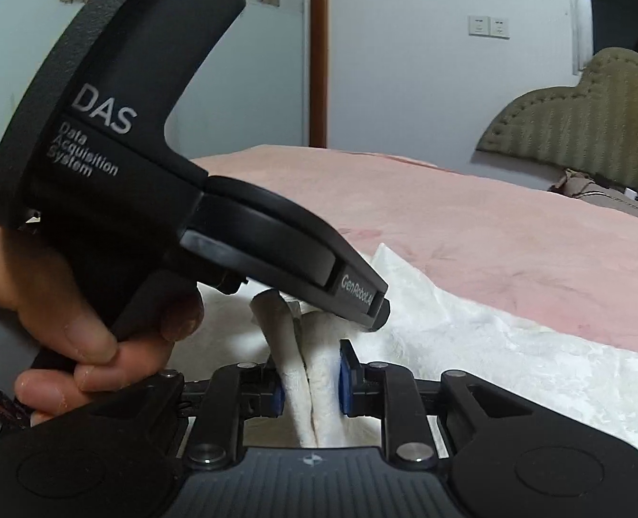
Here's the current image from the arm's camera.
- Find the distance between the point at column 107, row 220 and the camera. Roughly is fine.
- Depth: 75 mm.
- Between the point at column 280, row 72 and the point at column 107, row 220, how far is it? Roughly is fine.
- Around 1519 mm.
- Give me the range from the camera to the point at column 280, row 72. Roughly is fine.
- Its depth is about 1367 mm.
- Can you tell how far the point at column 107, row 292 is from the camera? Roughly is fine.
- 92 mm, roughly.
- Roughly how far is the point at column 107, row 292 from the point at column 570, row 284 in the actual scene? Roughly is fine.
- About 356 mm.
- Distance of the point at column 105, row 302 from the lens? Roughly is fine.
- It's about 93 mm away.
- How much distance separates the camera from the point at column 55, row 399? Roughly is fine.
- About 80 mm from the camera.
